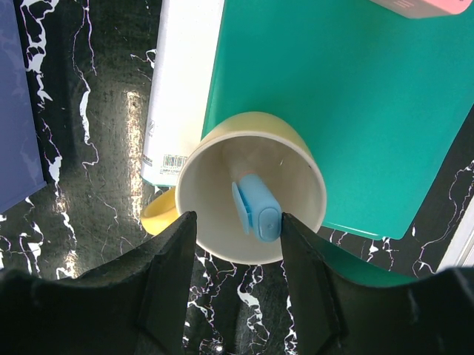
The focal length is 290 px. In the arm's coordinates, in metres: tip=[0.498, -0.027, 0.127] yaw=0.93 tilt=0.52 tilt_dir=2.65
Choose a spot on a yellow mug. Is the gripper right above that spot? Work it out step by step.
Yellow mug: pixel (278, 154)
Spot straight below the gripper: (236, 218)
Gap right in the picture ≈ 0.025 m
Gap up in the picture ≈ 0.009 m
Picture right, in the arm's axes = (cos(yaw), sin(yaw)) = (cos(0.93), sin(0.93)) = (0.598, 0.802)
Picture up, in the arm's axes = (-sin(yaw), cos(yaw)) = (-0.802, 0.598)
Move = gap right · picture right + gap up · picture up = 0.025 · (0.598, 0.802) + 0.009 · (-0.802, 0.598) = (0.008, 0.025) m
Goal = tip + move = (0.498, -0.027) + (0.008, 0.025) = (0.506, -0.002) m
Distance to move = √(0.008² + 0.025²) = 0.026 m
Lined up (within 0.02 m)? 0.026 ≥ 0.02, so no
